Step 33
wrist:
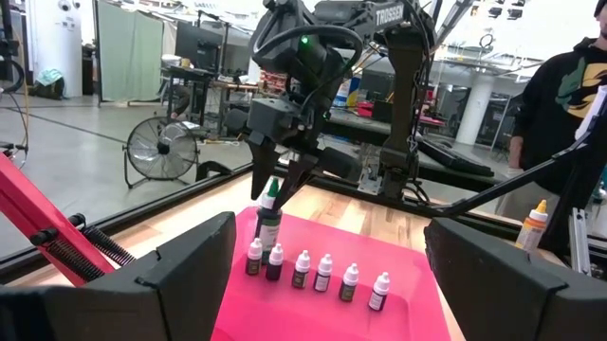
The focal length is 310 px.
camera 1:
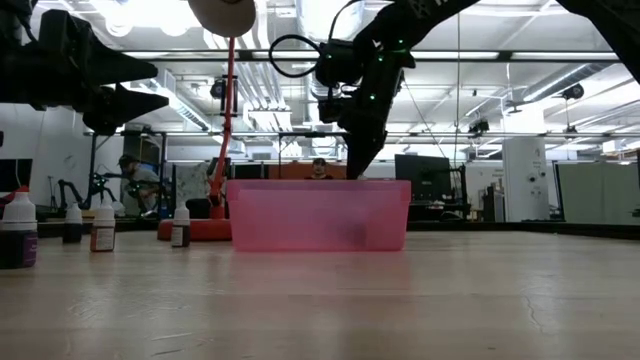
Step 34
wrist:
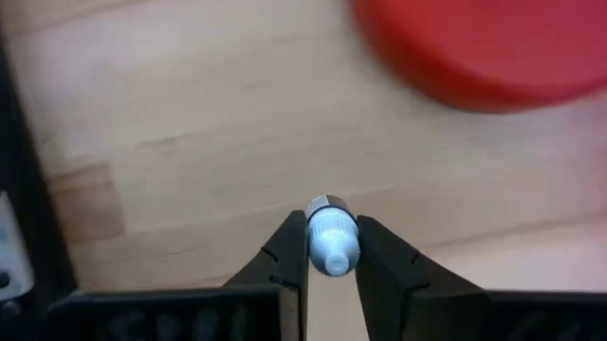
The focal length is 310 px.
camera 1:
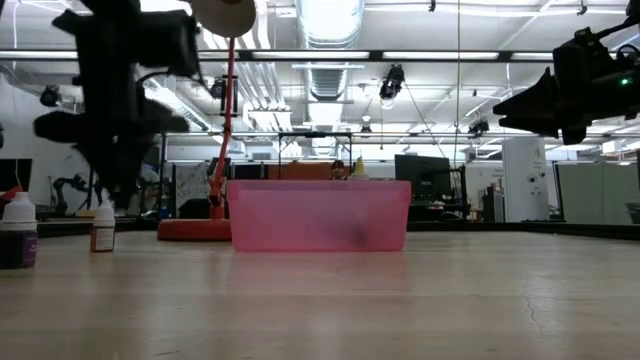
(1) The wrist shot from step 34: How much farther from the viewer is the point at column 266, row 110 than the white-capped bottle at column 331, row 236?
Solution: The front-to-back separation from the white-capped bottle at column 331, row 236 back to the point at column 266, row 110 is 6.6 cm.
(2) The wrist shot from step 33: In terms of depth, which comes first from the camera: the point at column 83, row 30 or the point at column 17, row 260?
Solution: Between the point at column 17, row 260 and the point at column 83, row 30, the nearer to the camera turns out to be the point at column 17, row 260.
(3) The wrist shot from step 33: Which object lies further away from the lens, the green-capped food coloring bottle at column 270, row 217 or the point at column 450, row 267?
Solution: Of the green-capped food coloring bottle at column 270, row 217 and the point at column 450, row 267, the one with the larger depth is the green-capped food coloring bottle at column 270, row 217.
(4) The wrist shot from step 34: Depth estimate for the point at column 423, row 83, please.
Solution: Measured from the camera, the point at column 423, row 83 is 13.3 cm away.
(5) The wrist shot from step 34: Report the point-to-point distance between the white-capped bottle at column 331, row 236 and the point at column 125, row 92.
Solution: The 3D distance between the white-capped bottle at column 331, row 236 and the point at column 125, row 92 comes to 13.8 cm.
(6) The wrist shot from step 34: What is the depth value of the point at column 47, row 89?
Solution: The estimated depth of the point at column 47, row 89 from the camera is 16.0 cm.
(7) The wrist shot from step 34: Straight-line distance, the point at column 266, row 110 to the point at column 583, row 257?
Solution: The distance from the point at column 266, row 110 to the point at column 583, row 257 is 16.9 cm.
